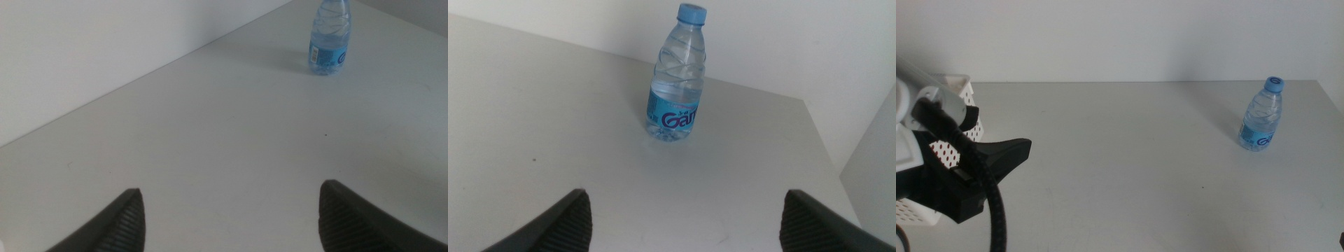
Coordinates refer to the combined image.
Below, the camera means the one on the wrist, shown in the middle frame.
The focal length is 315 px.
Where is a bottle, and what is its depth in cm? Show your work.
Pixel: (679, 77)
Endpoints: (654, 68), (704, 77)
Size in the image = sqrt((704 - 654)^2 + (77 - 68)^2) = 51 px
Actual size: about 6.3 cm
Depth = focal length * actual size / size in the image = 315 * 6.3 / 51 = 38.9 cm
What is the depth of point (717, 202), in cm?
34.1
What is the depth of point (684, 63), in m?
0.369
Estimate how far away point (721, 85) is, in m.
0.634
